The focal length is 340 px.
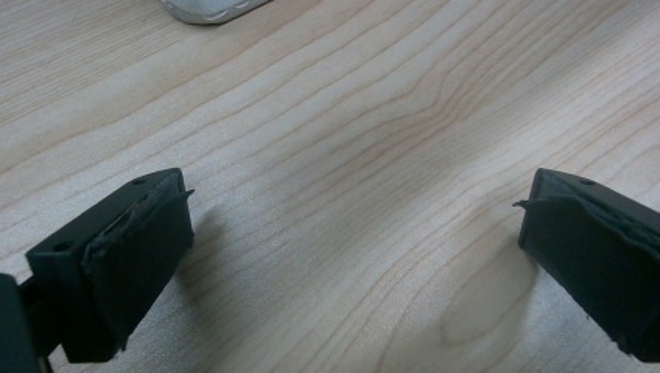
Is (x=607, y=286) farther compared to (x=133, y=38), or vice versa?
(x=133, y=38)

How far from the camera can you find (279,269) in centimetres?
10.6

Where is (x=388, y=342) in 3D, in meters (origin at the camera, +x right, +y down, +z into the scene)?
(0.018, 0.046, 0.099)

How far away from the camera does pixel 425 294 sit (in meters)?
0.104

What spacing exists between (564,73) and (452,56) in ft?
0.148

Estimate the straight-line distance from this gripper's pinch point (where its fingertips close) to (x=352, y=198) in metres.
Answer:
0.004

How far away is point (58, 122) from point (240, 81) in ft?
0.225

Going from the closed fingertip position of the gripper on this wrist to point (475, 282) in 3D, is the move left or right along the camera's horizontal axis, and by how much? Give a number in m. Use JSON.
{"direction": "right", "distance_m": 0.036}

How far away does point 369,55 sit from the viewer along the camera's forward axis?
5.41 inches

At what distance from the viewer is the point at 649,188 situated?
11.8 centimetres

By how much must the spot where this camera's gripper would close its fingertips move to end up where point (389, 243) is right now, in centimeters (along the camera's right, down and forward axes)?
(0.9, 1.2, -0.3)

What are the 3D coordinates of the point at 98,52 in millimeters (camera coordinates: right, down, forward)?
(-94, -55, 137)

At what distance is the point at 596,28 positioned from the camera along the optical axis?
14.3 cm

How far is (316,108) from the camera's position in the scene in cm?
12.8

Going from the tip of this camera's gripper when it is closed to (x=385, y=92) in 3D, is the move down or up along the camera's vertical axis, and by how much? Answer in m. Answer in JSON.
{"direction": "up", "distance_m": 0.043}

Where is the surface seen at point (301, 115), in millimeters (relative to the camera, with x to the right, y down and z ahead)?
(-10, -26, 127)

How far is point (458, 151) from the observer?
0.400ft

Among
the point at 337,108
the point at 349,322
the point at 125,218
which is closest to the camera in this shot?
the point at 125,218

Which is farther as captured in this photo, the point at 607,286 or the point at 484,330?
the point at 484,330

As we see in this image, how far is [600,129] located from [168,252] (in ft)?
0.498

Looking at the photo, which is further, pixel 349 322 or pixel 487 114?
pixel 487 114

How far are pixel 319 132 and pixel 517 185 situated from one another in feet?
0.238

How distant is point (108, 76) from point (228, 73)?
1.87 inches

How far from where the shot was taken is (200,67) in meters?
0.135

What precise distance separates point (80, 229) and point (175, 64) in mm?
95

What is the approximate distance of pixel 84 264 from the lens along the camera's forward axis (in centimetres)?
5.5

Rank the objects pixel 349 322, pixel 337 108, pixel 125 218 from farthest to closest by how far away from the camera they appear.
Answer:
pixel 337 108
pixel 349 322
pixel 125 218
